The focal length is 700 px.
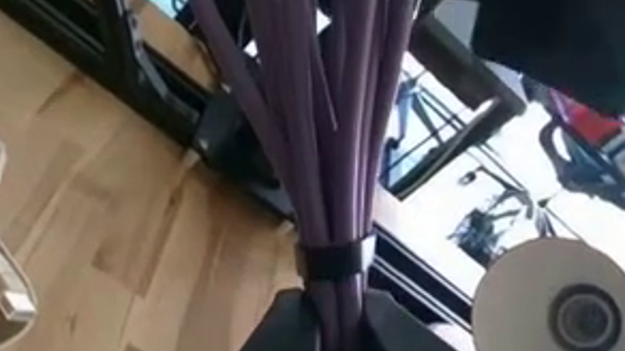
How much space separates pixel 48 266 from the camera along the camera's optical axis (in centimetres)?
42.6

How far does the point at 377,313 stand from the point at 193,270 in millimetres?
436

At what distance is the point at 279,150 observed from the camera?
97mm

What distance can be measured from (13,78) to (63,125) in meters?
0.051

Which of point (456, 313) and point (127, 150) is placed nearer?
point (127, 150)

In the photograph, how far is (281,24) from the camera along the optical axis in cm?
9.4

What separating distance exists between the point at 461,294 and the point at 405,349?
2.309ft

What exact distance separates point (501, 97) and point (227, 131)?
0.490m

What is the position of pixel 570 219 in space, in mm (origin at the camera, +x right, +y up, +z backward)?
(1355, -234, -3712)

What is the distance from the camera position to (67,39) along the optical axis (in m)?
0.566

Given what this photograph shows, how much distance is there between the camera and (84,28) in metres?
0.585

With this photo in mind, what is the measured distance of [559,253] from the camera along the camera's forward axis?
524mm

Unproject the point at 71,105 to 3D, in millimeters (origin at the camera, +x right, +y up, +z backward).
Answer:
(-190, 55, -537)

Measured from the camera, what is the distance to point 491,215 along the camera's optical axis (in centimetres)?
332.8

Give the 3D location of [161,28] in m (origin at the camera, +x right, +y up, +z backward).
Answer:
(-0.152, 0.147, -0.694)

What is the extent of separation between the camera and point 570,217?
3713 mm

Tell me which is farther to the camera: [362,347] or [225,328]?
[225,328]

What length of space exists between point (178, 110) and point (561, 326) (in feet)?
1.177

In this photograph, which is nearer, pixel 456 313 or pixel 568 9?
pixel 568 9

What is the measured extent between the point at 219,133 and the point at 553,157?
9.982ft

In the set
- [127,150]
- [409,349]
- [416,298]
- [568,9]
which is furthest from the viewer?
[416,298]

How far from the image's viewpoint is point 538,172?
3487mm

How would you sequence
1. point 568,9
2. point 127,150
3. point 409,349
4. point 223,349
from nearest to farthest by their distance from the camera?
point 409,349 < point 568,9 < point 223,349 < point 127,150
